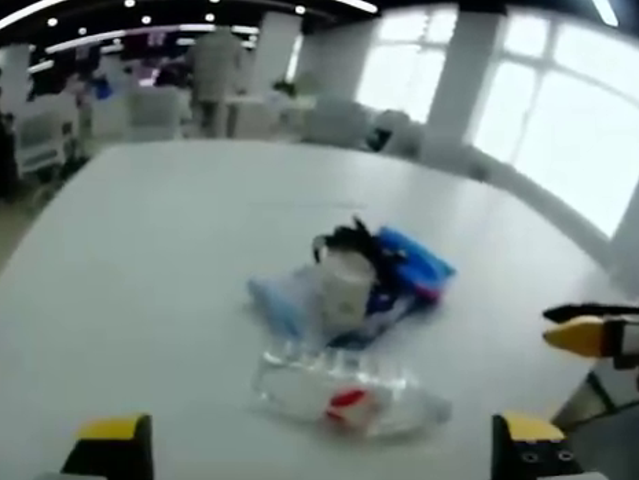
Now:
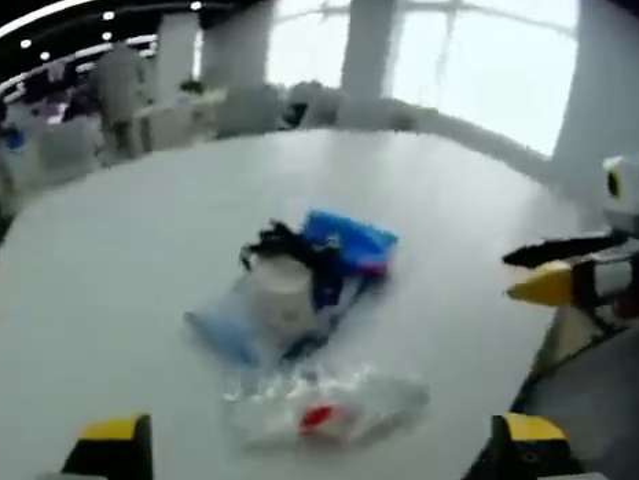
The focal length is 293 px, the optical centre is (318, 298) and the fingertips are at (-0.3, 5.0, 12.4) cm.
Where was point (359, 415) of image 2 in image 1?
[385, 410]
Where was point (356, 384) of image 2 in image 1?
[391, 384]
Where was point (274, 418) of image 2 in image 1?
[308, 391]
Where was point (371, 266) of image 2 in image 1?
[426, 290]
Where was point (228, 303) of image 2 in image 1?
[288, 286]
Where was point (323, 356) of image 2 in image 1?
[366, 352]
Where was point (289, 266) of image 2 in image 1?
[357, 263]
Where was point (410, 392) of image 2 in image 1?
[435, 406]
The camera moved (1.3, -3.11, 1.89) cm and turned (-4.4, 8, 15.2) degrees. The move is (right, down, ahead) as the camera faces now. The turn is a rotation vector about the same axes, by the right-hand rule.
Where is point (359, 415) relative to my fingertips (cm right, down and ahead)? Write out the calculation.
In image 1: (385, 410)
Lens distortion: small
Corrected for the turn = (385, 410) rotated by (4.4, -8, -15.2) degrees = (365, 368)
Shift in y = 368 − 415 = -47 px
Pixels from centre = 368 − 298 = 70 px
Depth = (focal length × move down − pixels from centre × move ahead) ÷ shift = (293 × (-3.11) − 70 × 1.89) ÷ (-47) = (-911.23 − 132.3) ÷ (-47) = -1043.53 ÷ (-47) = 22.2 cm
Right of the camera ≈ 3.3 cm
Down from the camera ≈ 9.5 cm
Offset = (right, down, depth) − fingertips = (3.3, 9.5, 22.2) − (-0.3, 5.0, 12.4) = (3.6, 4.5, 9.8) cm
Between the fingers? no
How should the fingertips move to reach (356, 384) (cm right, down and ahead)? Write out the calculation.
In image 1: (391, 384)
Lens distortion: small
Corrected for the turn = (391, 384) rotated by (4.4, -8, -15.2) degrees = (364, 342)
Shift in y = 342 − 384 = -42 px
Pixels from centre = 342 − 298 = 44 px
Depth = (focal length × move down − pixels from centre × move ahead) ÷ shift = (293 × (-3.11) − 44 × 1.89) ÷ (-42) = (-911.23 − 83.16) ÷ (-42) = -994.39 ÷ (-42) = 23.7 cm
Right of the camera ≈ 3.2 cm
Down from the camera ≈ 7.2 cm
Offset = (right, down, depth) − fingertips = (3.2, 7.2, 23.7) − (-0.3, 5.0, 12.4) = (3.5, 2.2, 11.3) cm
Between the fingers? no
